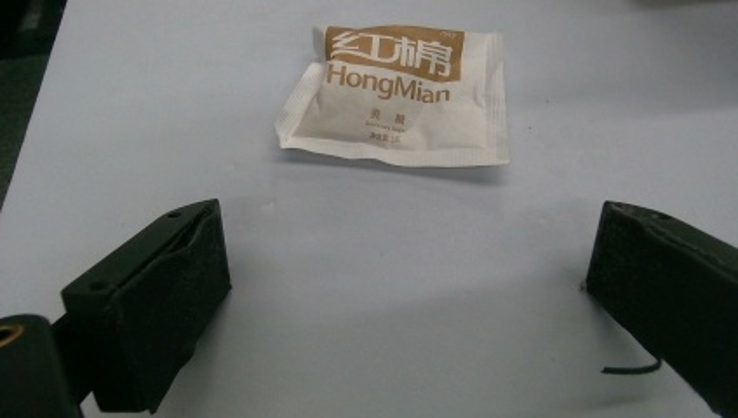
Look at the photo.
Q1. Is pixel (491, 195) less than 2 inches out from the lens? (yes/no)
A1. No

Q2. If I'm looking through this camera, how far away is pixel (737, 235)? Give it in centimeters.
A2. Somewhere near 9.9 centimeters.

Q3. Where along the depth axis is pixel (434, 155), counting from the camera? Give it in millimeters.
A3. Estimated at 109 millimeters.

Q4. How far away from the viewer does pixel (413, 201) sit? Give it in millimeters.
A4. It's roughly 106 millimeters from the lens.

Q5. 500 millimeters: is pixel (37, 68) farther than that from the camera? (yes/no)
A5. Yes

